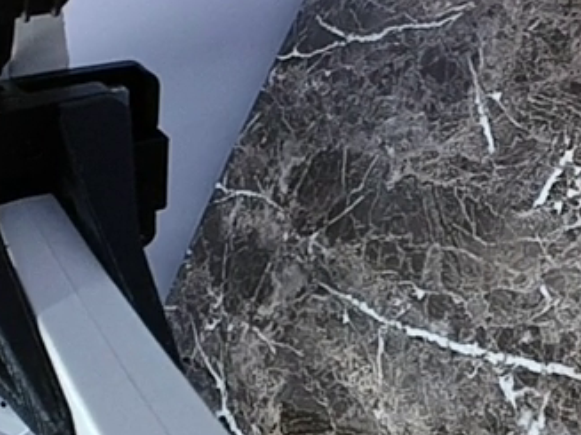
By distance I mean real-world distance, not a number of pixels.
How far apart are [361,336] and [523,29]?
0.239 metres

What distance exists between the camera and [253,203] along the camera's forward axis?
60.9cm

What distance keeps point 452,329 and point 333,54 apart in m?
0.321

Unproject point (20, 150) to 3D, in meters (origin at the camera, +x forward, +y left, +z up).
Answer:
(0.142, 0.068, 0.017)

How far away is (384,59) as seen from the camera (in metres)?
0.502

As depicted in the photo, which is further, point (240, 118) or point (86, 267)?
point (240, 118)

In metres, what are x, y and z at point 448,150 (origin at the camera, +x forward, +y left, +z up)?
(0.405, -0.108, 0.046)

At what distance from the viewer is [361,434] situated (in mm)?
383

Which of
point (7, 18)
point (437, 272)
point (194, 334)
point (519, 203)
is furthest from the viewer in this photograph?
point (194, 334)

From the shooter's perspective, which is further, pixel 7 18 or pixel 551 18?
pixel 551 18

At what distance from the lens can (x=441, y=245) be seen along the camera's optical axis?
382mm

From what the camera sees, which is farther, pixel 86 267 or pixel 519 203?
pixel 519 203

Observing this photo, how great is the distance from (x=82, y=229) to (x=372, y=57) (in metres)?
0.426

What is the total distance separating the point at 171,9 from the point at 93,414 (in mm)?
633

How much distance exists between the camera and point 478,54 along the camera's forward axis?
1.336 feet

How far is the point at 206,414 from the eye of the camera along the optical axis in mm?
92

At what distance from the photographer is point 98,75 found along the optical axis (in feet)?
0.555

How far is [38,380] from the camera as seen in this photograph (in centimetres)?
10.3

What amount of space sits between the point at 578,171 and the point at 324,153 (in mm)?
255

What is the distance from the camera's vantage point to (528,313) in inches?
12.23

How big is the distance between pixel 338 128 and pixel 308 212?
0.252ft

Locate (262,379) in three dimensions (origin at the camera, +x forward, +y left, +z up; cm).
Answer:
(49.4, 2.4, -13.4)

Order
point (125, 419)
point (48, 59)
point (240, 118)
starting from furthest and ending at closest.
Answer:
point (240, 118) > point (48, 59) > point (125, 419)
